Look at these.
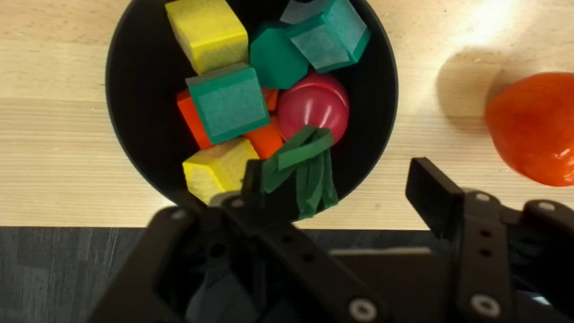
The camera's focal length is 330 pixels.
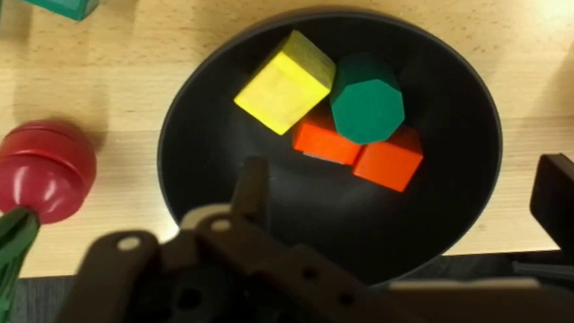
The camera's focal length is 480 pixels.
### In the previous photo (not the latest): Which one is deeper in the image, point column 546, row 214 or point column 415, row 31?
Point column 415, row 31 is the more distant one.

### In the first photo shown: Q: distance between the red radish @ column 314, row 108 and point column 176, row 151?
My estimate is 10.4 centimetres.

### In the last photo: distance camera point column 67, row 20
About 26.3 centimetres.

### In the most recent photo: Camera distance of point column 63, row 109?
Around 29.4 centimetres.

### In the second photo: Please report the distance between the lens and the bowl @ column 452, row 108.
About 25.6 centimetres.

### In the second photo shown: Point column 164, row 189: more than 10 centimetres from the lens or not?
Yes

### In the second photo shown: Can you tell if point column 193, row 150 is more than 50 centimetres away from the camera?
No

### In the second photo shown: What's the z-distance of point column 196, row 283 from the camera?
Depth: 10.6 centimetres.

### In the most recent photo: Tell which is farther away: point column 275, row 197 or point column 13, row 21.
That's point column 275, row 197.

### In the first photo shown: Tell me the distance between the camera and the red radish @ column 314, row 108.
Somewhere near 21.6 centimetres.

